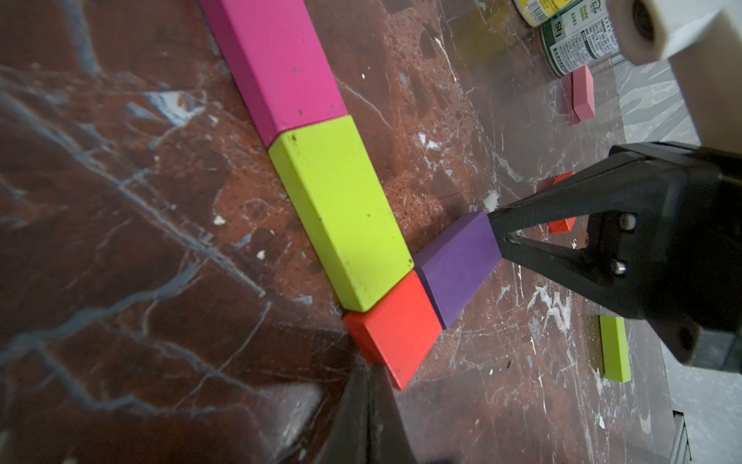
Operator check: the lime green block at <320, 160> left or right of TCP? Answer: Left, as far as I can tell.
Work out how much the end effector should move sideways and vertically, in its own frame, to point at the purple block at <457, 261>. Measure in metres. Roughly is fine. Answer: The sideways and vertical offset from the gripper's axis to the purple block at <457, 261> is 0.04 m to the right and 0.02 m up.
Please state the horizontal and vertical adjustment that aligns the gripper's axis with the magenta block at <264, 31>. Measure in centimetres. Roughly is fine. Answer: You'd move 3 cm to the left and 10 cm up.
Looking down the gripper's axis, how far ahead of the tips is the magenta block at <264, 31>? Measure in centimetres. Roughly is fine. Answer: 3 cm.
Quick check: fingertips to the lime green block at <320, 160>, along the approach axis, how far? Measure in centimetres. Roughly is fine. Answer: Around 2 cm to go.
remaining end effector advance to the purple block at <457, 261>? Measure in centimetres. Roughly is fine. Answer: 4 cm forward.
